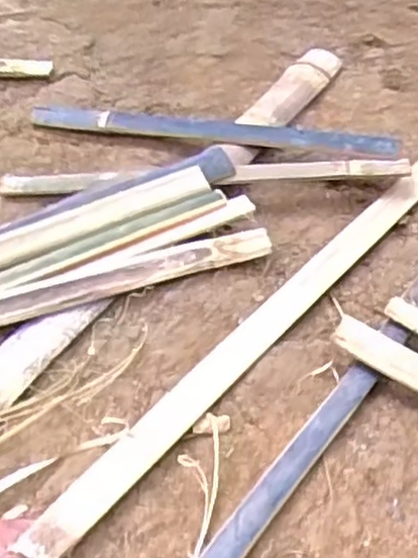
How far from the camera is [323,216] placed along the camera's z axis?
718 mm

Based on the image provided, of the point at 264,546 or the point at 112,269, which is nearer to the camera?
the point at 264,546

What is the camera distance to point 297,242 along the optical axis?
69.0 cm

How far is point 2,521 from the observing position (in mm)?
514

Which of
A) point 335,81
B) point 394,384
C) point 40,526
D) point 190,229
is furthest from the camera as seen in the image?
point 335,81

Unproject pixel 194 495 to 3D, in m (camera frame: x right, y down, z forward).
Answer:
(-0.010, 0.163, 0.526)

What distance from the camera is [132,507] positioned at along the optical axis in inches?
20.22

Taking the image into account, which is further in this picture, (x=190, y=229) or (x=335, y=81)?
(x=335, y=81)

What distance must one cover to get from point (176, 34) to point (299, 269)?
42.3 cm

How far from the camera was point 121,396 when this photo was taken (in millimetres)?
578

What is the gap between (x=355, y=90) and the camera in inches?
33.02

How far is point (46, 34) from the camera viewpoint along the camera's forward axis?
3.036 ft

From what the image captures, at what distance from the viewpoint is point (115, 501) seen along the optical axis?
51.1cm

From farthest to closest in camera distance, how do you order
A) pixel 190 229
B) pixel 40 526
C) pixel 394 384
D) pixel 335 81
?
pixel 335 81 → pixel 190 229 → pixel 394 384 → pixel 40 526

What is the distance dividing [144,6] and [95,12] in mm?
67

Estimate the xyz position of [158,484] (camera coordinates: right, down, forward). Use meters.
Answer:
(-0.037, 0.153, 0.526)

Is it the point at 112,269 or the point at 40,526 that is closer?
the point at 40,526

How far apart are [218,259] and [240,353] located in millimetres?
94

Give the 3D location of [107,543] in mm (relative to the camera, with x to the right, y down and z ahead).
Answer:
(-70, 185, 499)

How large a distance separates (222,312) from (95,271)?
0.115 m

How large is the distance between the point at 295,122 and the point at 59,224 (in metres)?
0.302

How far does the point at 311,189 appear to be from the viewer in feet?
2.440

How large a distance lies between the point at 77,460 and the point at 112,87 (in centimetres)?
48.4
